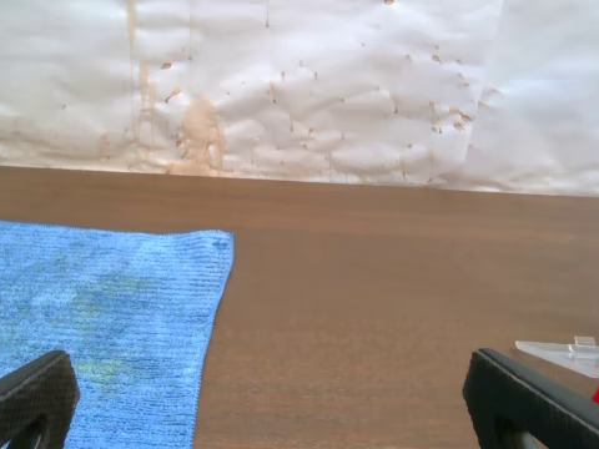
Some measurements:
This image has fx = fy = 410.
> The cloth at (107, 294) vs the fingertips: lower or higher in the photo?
higher
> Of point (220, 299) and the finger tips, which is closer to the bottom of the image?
the finger tips
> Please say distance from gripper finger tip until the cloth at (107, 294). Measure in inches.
12.2 in
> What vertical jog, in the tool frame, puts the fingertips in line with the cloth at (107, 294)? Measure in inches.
down: 5.8 in
